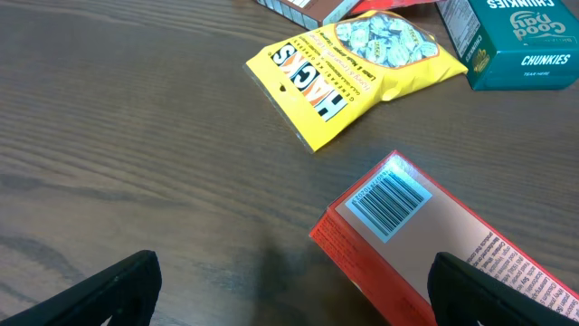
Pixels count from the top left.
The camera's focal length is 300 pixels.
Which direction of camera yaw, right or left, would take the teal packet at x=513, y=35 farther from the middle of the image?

left

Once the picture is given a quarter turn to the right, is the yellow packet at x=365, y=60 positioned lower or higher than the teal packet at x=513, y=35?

higher

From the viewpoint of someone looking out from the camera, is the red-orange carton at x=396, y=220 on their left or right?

right

